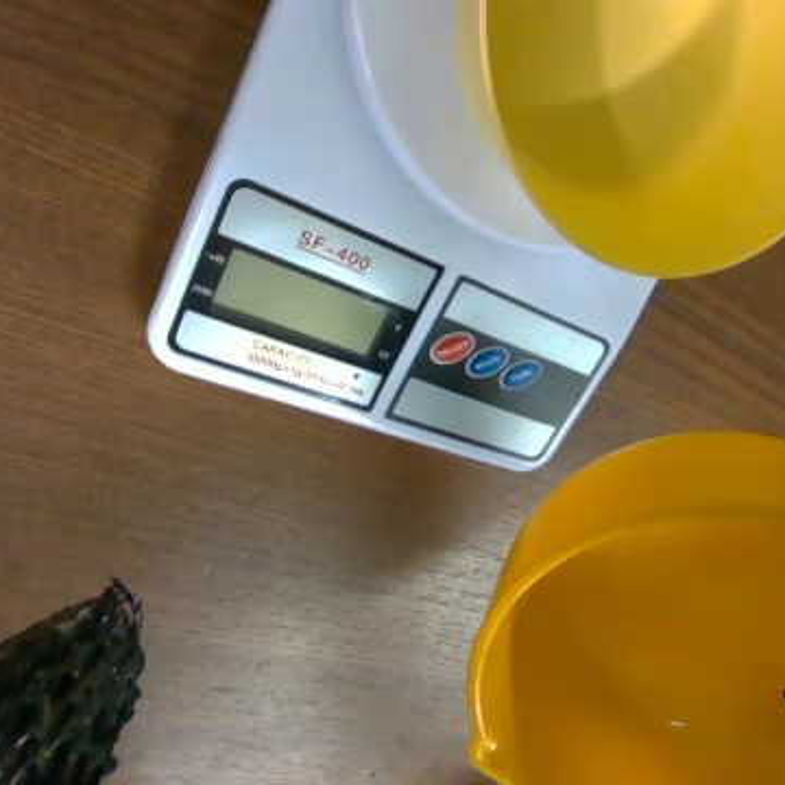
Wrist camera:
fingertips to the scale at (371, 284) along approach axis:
0.14 m
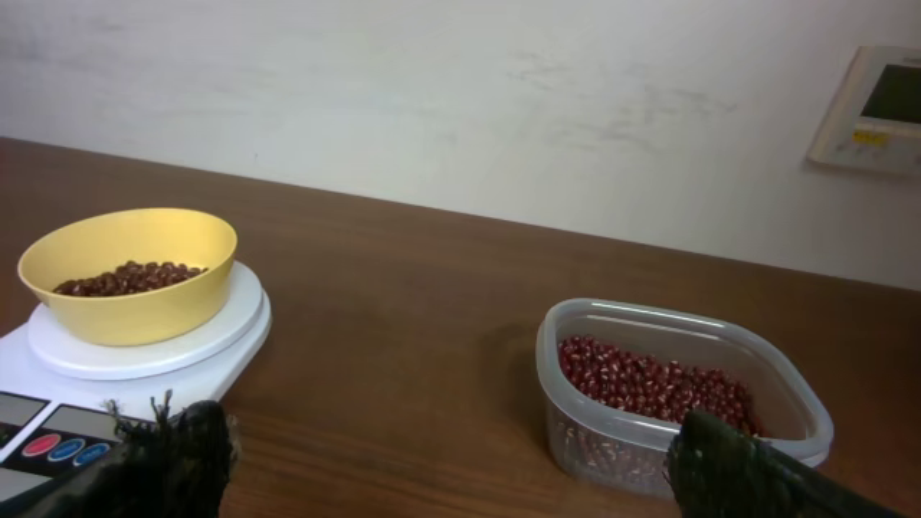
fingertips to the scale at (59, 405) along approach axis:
0.13 m
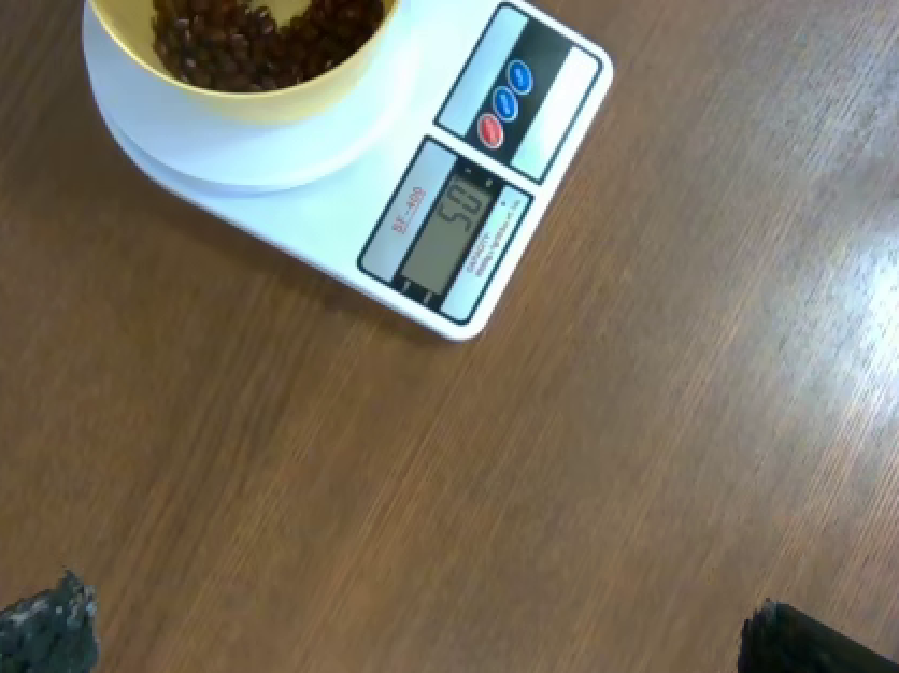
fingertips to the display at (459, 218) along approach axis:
0.24 m
